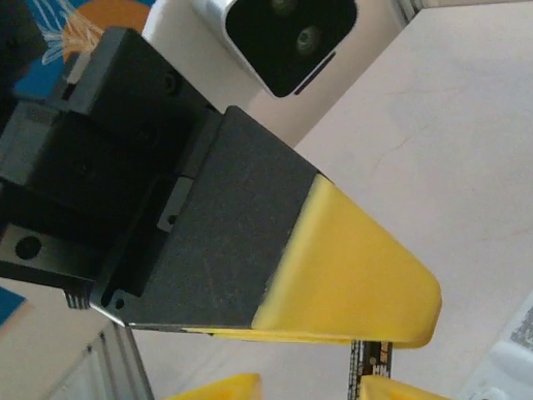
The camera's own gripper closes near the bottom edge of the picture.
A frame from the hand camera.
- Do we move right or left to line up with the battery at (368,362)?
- right
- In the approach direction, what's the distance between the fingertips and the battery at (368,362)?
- about 6mm
